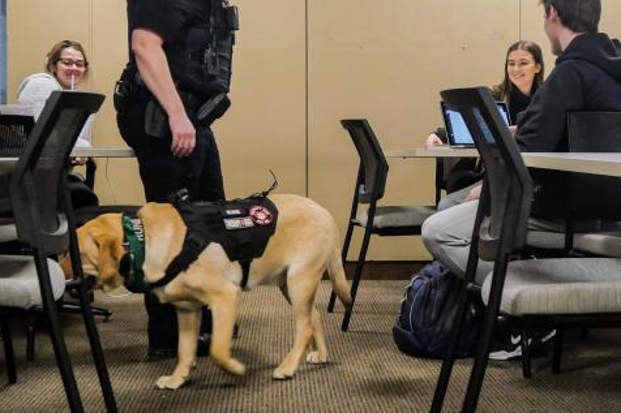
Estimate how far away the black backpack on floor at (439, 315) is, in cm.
271.7
